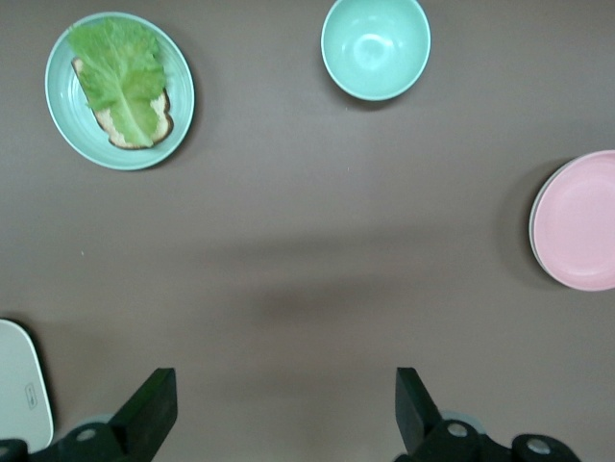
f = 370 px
### Estimate the camera's range to the pink plate seen at (580,222). Answer in m.
0.540 m.

### Report the depth difference of the spot at (507,382) with respect to the spot at (163,401). Answer in m.
0.453 m.

### Find the depth of the spot at (430,127). Answer in m.
0.523 m.

